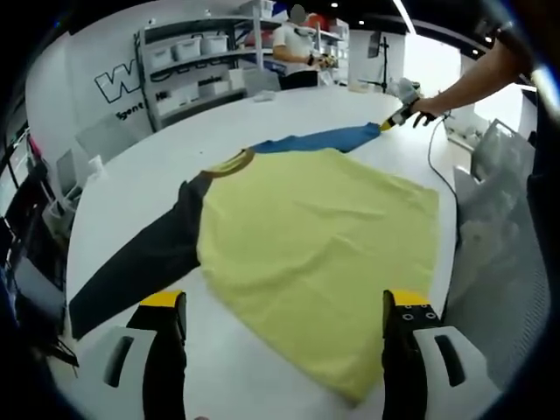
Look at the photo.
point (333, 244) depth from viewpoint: 8.7 inches
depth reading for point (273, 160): 14.8 inches
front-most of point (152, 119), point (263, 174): point (263, 174)
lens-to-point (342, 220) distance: 9.8 inches
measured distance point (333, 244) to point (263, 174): 7.5 inches
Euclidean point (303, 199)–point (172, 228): 8.2 inches
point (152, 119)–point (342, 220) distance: 104.2 inches
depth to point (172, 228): 9.8 inches
